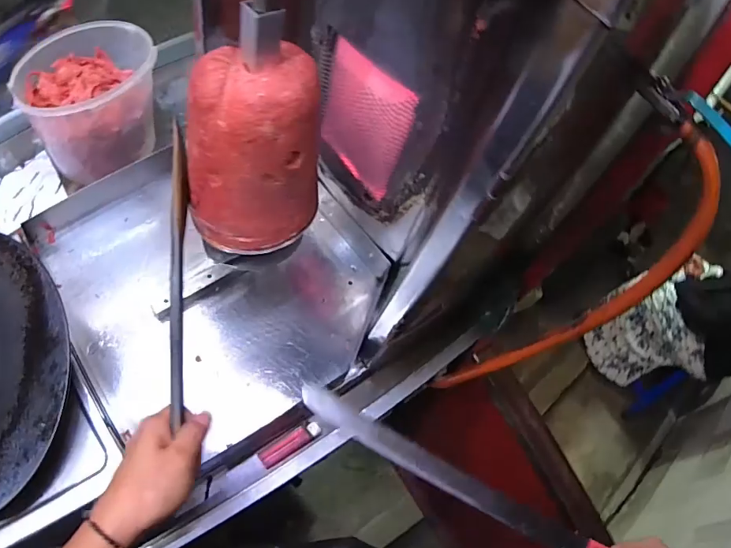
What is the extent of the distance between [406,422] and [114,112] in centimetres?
91.2

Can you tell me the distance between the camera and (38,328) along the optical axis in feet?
1.30

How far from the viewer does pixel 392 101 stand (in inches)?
17.00

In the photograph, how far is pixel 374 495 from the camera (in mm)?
1398

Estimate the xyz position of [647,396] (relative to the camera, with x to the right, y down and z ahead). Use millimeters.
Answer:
(1383, 558, 2000)

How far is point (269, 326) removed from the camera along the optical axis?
577mm

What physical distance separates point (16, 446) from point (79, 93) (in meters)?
0.48

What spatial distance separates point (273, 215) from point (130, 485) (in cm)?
26.4

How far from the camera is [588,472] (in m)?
1.70

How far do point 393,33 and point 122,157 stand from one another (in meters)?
0.47

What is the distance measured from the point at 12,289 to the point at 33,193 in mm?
311

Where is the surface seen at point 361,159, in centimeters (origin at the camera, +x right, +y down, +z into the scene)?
(-0.3, -13.0, 54.7)

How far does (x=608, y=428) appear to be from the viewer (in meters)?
1.86

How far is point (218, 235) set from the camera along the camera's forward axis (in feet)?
1.49

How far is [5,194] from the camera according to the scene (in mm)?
620

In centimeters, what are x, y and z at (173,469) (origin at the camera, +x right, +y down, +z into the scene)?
(-14.1, 14.8, 32.4)

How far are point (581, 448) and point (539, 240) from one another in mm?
1544

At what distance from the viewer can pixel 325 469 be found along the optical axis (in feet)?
4.58
